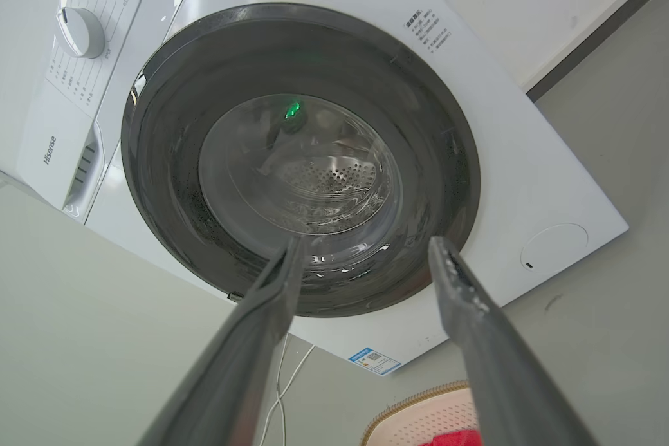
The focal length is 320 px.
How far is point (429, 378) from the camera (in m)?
0.720
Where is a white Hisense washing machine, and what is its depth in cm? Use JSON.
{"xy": [241, 124], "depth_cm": 42.7}
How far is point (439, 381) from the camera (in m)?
0.690
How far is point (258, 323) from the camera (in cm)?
8.4
